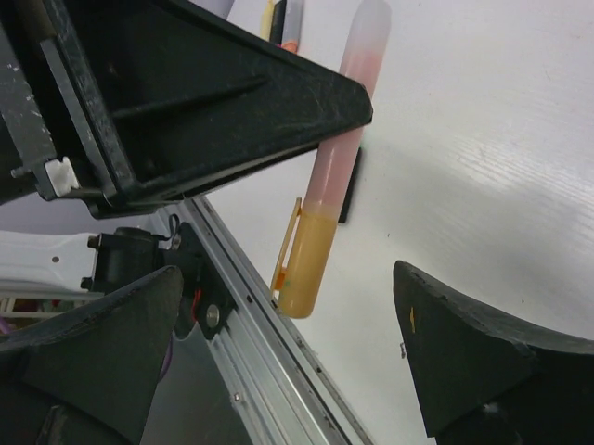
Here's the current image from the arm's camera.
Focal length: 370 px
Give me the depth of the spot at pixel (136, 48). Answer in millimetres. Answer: 112
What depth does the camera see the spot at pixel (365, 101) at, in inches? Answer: 4.8
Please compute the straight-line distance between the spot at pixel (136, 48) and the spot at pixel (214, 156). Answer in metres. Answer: 0.040
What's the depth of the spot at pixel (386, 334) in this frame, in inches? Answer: 11.4
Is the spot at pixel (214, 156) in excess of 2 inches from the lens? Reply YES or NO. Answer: YES
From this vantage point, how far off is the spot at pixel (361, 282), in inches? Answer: 12.5
